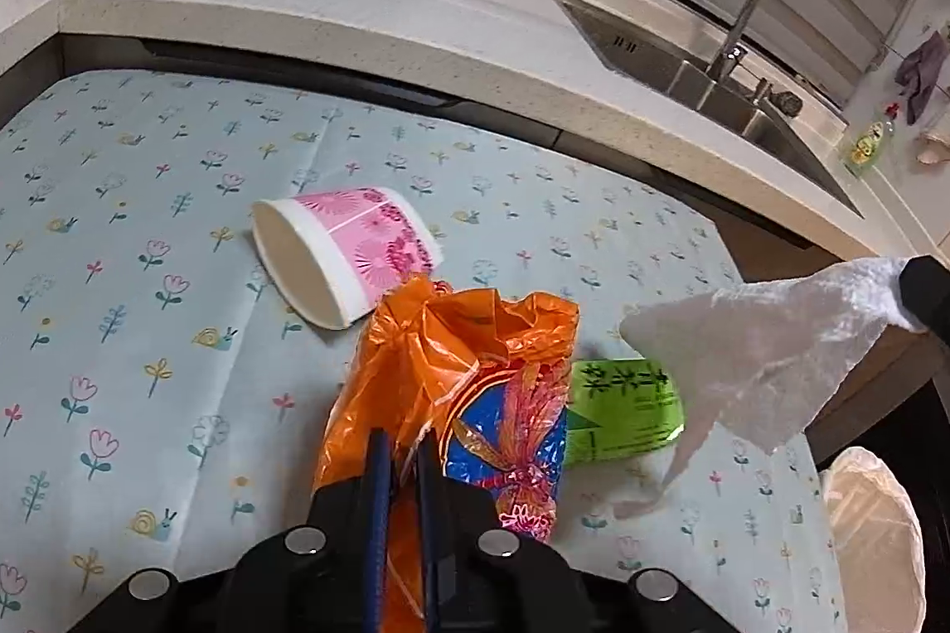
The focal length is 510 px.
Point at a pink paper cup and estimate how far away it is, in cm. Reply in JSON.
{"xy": [334, 252], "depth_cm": 24.8}
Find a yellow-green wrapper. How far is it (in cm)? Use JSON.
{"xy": [624, 408], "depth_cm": 25.4}
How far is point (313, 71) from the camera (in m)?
0.410
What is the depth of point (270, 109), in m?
0.389
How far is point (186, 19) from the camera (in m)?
0.361
